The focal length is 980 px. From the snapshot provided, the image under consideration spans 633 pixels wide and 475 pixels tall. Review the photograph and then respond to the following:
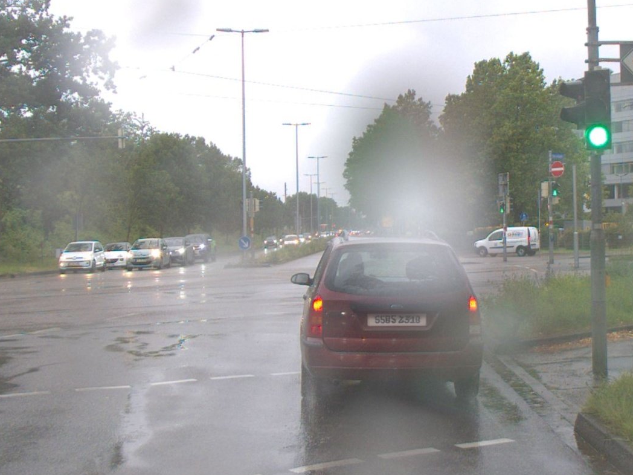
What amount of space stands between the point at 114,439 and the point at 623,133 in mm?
6091

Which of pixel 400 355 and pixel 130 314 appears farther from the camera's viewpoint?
pixel 130 314

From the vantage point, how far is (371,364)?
26.3ft

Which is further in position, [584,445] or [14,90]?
[14,90]

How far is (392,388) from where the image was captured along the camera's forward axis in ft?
26.4

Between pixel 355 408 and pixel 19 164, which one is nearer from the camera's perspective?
pixel 355 408

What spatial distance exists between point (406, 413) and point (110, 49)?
54.5 metres

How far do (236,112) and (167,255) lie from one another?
924 cm

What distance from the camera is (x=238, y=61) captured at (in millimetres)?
44301

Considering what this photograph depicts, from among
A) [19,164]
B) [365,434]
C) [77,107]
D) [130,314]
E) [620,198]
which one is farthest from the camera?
[77,107]

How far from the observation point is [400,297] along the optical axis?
809cm

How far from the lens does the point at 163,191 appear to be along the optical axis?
266ft

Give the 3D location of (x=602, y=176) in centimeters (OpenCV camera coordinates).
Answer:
(307, -62, 1029)

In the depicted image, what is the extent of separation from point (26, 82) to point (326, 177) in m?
48.7

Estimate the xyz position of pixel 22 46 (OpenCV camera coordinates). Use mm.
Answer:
(-16128, -10009, 54949)

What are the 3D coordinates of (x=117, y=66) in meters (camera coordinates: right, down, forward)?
(-12.04, -9.86, 60.18)

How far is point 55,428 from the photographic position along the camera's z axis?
788 cm

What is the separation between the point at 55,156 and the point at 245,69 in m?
15.7

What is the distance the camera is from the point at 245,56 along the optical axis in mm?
44649

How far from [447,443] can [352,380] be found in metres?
0.92

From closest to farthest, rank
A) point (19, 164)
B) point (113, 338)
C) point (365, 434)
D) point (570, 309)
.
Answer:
point (365, 434), point (570, 309), point (113, 338), point (19, 164)

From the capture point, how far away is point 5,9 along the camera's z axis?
5920cm

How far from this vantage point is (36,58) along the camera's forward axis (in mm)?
59029
